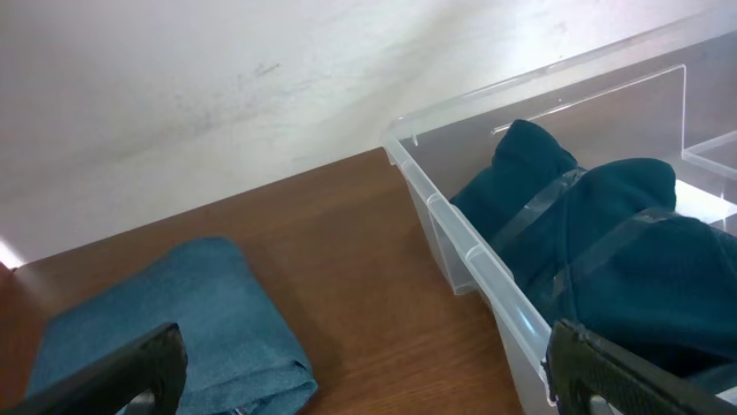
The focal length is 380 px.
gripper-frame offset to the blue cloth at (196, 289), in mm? 155 mm left, 139 mm down and 195 mm forward
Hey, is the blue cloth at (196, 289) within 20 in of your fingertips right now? Yes
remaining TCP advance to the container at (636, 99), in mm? 278 mm
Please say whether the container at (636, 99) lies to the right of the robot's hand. Yes
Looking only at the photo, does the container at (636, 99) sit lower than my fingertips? No
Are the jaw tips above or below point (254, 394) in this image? Above
